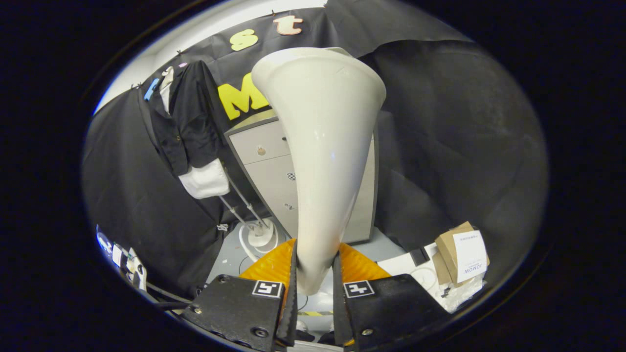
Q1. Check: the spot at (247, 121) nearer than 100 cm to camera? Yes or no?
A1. yes

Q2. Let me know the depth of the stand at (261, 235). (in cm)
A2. 107.6

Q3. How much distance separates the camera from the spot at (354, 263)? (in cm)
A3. 9.5

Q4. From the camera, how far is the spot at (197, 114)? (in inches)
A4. 17.9

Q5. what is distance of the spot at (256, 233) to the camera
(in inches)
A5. 42.7

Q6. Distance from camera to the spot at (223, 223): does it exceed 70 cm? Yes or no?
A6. yes

